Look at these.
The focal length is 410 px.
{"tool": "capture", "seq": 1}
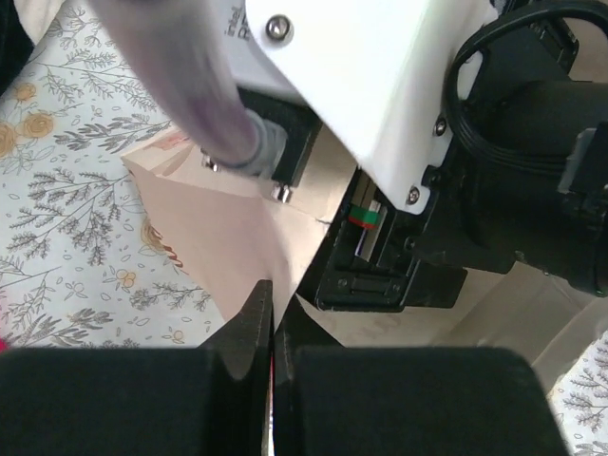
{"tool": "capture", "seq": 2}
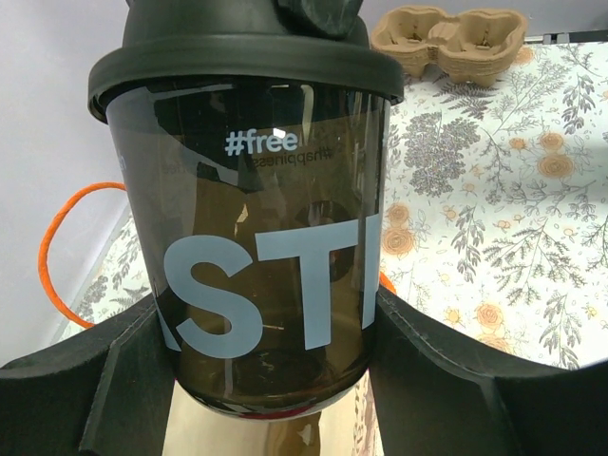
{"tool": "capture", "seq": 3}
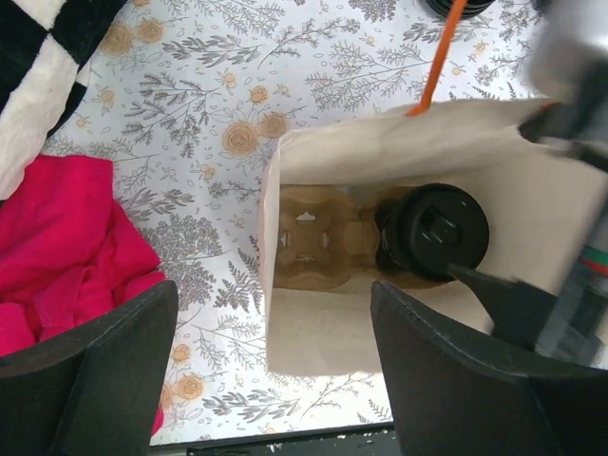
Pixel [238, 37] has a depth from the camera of forty-seven centimetres.
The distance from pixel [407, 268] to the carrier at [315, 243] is twelve centimetres.
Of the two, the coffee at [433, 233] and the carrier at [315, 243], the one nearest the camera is the coffee.
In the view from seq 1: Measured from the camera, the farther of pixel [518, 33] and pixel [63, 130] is pixel [63, 130].
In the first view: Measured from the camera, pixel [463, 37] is eleven centimetres away.
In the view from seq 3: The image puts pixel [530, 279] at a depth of thirty-two centimetres.
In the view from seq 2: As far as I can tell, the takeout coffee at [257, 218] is nine centimetres from the camera.
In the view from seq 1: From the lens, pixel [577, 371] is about thirty-seven centimetres away.
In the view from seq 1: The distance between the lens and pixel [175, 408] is three centimetres.
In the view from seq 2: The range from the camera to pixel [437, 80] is sixty-seven centimetres.
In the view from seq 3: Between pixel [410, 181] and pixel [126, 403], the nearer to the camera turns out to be pixel [126, 403].
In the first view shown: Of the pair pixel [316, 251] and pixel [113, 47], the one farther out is pixel [113, 47].
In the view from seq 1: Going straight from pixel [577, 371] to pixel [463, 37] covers thirty-seven centimetres.
